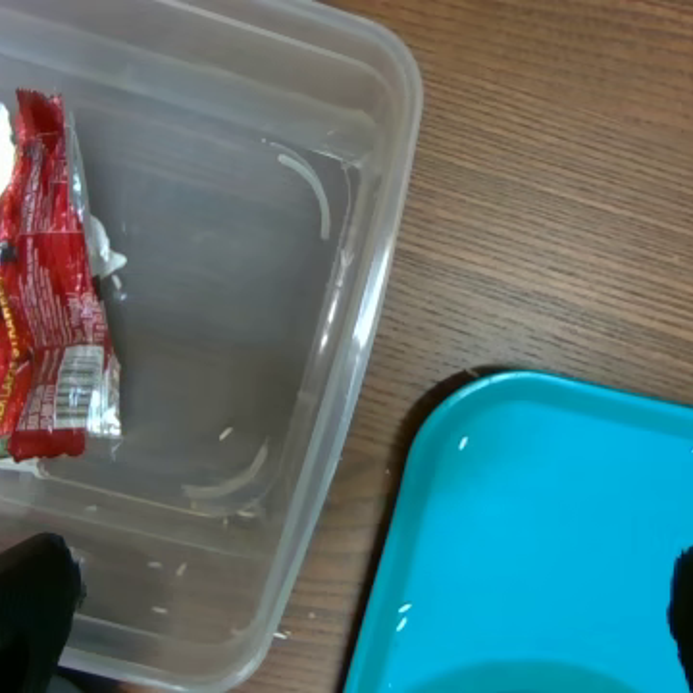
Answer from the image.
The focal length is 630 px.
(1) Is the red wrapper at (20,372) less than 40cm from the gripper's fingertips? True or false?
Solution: True.
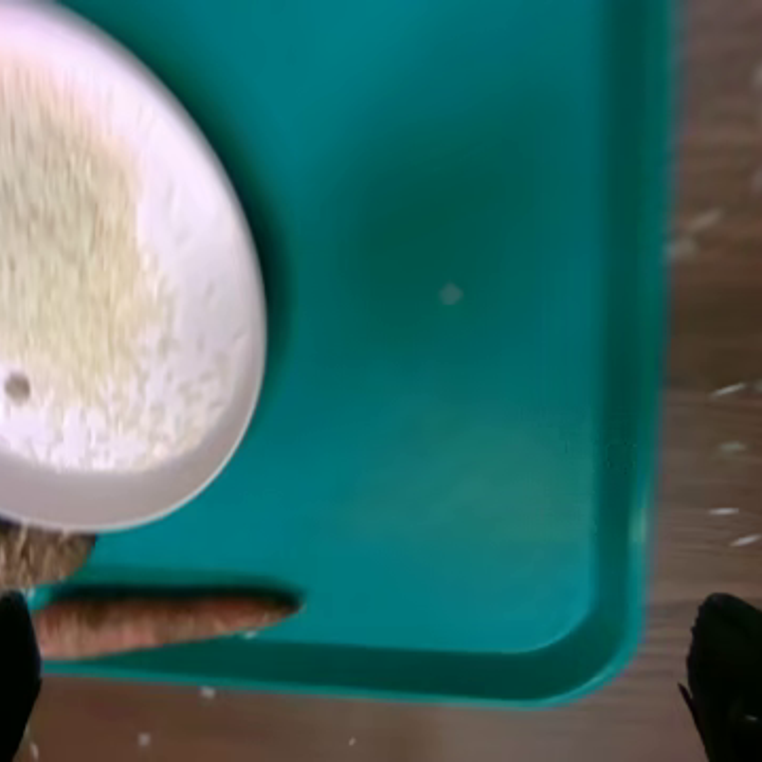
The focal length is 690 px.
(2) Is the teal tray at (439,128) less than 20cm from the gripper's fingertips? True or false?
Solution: True.
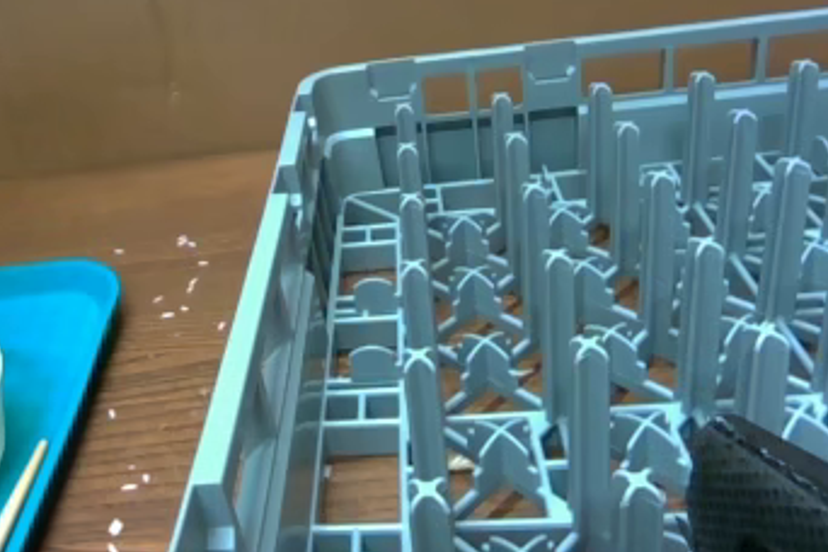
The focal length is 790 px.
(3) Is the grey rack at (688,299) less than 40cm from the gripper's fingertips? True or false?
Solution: True.
